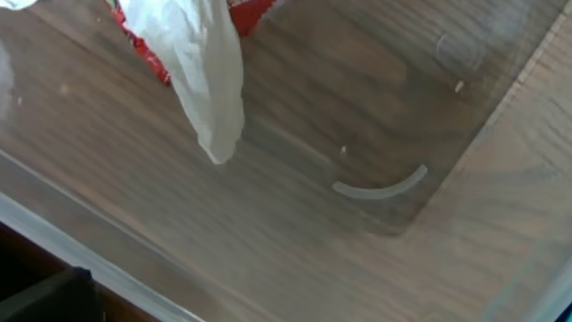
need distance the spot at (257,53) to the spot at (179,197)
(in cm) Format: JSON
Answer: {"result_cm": 7.1}
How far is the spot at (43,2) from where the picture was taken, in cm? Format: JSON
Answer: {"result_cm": 22.7}
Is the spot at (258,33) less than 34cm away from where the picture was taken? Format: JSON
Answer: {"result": true}
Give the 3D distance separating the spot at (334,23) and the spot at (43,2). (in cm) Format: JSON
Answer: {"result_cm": 12.0}
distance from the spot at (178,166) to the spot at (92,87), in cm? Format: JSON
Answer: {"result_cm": 4.8}
